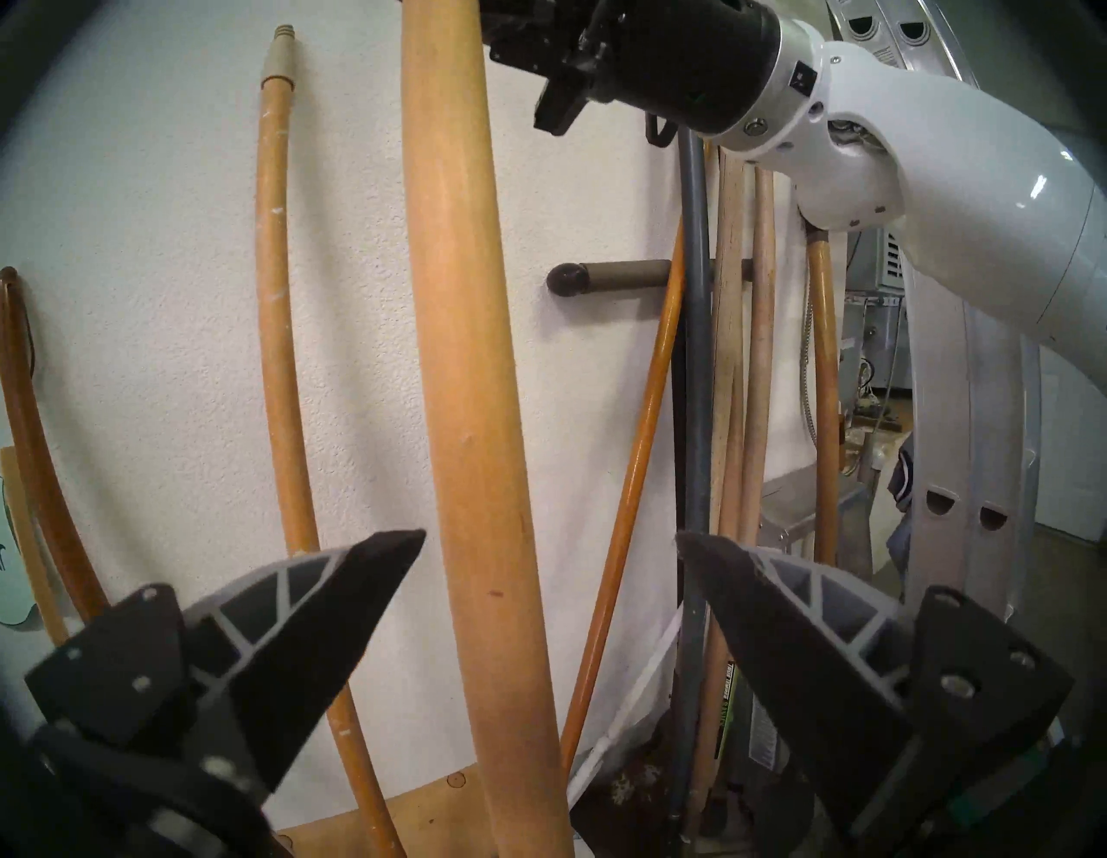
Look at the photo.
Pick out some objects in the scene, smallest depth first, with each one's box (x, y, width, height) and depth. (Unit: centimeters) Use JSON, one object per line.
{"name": "wooden pole", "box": [256, 26, 149, 830], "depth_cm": 29.2}
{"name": "brown wall bracket", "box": [546, 259, 124, 39], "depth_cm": 44.5}
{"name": "black metal pole", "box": [666, 127, 47, 729], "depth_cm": 48.4}
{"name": "wooden pole", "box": [711, 153, 36, 380], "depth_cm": 52.0}
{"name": "wooden pole", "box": [807, 224, 34, 341], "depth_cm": 62.8}

